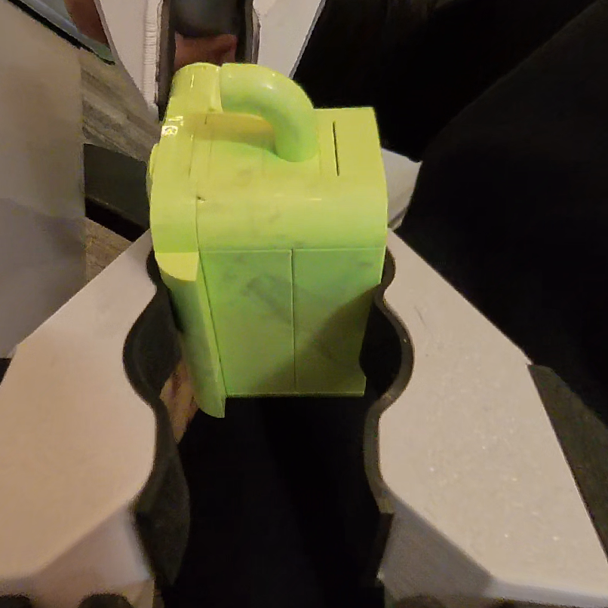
direct distance the surface at (284,370)–the surface at (376,141) - 0.05m
the surface at (556,41) z-depth - 0.28m
the surface at (556,41) → the surface at (76,299) length - 0.26m
